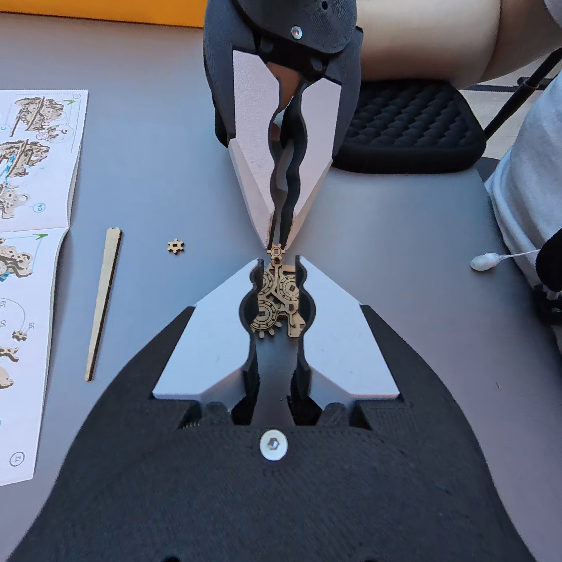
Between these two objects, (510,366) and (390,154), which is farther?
(390,154)

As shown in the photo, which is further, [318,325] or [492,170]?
[492,170]

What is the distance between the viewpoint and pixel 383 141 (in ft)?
0.70

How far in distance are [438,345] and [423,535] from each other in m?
0.16

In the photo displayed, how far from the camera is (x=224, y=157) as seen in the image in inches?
8.35

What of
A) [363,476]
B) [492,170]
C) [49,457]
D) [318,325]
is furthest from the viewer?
[492,170]

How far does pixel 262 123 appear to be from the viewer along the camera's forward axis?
0.424 feet

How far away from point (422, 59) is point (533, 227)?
19.5 centimetres

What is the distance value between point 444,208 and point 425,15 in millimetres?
178

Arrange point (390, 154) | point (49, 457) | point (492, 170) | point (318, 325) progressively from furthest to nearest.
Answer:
point (492, 170) → point (390, 154) → point (49, 457) → point (318, 325)

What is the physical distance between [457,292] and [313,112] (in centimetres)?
16.9

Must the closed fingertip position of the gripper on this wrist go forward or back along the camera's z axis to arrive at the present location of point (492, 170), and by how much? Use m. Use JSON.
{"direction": "forward", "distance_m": 0.165}

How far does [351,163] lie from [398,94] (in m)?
0.11

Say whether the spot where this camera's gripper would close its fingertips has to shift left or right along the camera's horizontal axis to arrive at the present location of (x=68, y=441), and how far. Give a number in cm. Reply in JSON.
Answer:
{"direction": "left", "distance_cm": 11.5}

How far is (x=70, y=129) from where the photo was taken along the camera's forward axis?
0.671 feet

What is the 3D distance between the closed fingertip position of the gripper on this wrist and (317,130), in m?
0.08

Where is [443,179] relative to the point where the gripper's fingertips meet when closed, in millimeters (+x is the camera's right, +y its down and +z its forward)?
(160, -85, 78)

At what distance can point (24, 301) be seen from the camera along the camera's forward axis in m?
0.15

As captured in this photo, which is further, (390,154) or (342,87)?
(390,154)

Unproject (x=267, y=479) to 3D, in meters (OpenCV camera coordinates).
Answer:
(-0.003, 0.038, 0.045)

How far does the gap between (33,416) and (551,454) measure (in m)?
0.31

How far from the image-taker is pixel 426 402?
0.06 m

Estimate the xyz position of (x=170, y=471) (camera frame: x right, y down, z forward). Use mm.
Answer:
(-22, 37, 47)

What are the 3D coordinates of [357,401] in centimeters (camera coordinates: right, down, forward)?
(2.0, 3.2, 6.3)

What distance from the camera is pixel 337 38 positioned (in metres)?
0.13

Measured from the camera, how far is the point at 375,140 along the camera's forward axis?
0.21m

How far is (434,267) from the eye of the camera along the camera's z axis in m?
0.19
